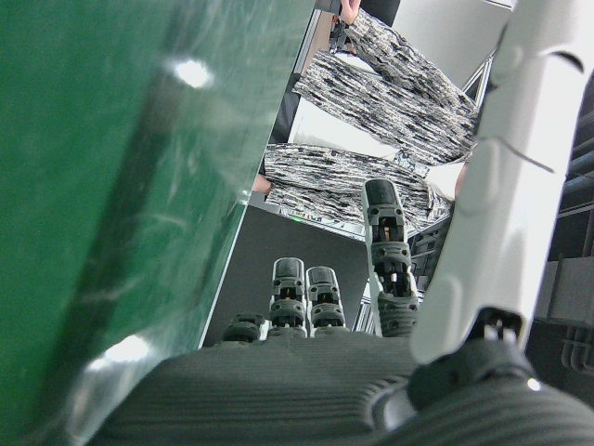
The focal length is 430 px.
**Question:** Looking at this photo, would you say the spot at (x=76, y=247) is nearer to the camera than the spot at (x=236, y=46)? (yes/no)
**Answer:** Yes.

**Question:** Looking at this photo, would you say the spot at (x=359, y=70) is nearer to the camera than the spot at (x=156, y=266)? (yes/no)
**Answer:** No.

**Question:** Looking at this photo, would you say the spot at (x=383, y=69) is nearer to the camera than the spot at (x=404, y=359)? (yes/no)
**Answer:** No.

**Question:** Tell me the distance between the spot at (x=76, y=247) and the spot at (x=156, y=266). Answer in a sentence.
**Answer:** The distance of the spot at (x=76, y=247) from the spot at (x=156, y=266) is about 2.2 inches.

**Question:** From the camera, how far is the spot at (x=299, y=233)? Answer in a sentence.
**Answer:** In camera coordinates, the spot at (x=299, y=233) has a depth of 22.4 inches.

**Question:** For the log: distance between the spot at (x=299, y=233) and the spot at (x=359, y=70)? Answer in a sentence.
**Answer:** distance from the spot at (x=299, y=233) to the spot at (x=359, y=70) is roughly 36.5 inches

